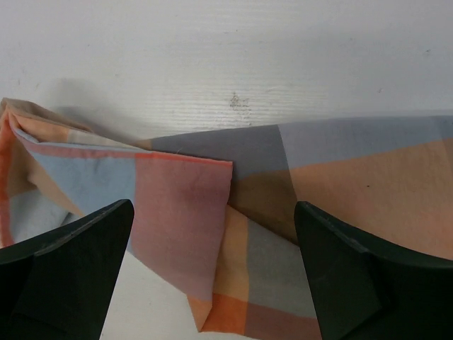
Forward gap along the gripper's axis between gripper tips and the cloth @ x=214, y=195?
37 mm
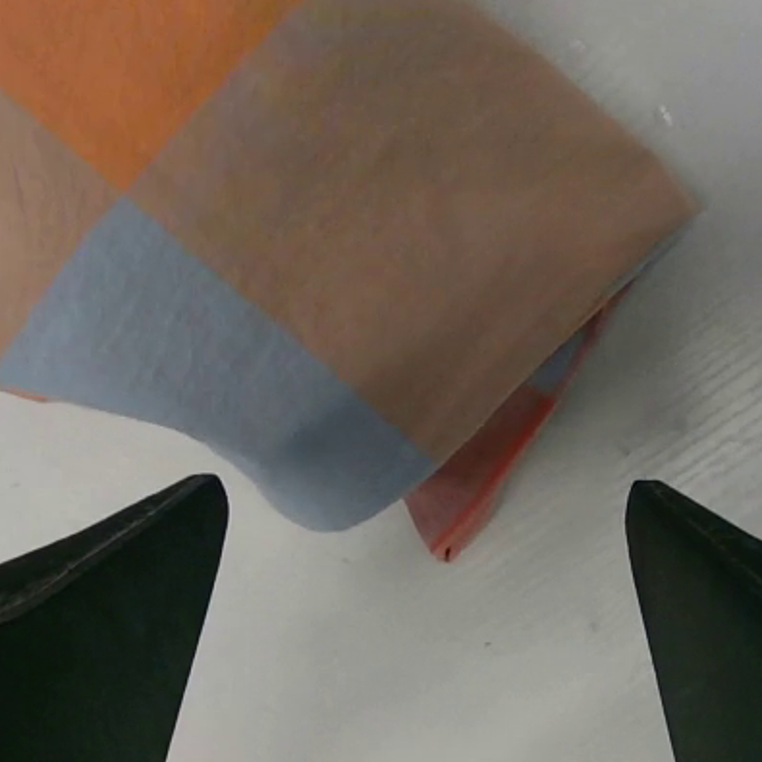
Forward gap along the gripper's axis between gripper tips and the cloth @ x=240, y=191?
55 mm
